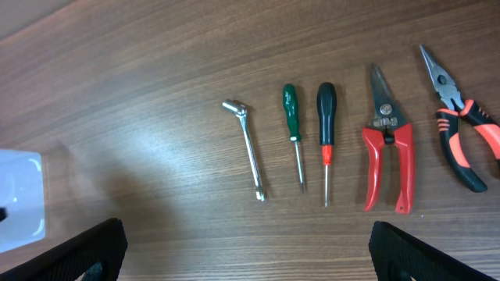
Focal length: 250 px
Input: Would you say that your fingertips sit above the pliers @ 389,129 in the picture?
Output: No.
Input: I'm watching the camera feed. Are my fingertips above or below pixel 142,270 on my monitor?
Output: Above.
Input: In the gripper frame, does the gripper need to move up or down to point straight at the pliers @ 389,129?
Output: Down.
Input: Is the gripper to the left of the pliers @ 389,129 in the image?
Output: Yes.
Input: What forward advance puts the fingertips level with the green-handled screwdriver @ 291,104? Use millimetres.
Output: About 233 mm.
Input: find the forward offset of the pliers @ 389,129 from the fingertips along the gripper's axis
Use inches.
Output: About 7.6 in.
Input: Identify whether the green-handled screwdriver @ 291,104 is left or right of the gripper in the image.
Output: Right.
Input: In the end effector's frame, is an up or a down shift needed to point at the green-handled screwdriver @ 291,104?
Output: Down.
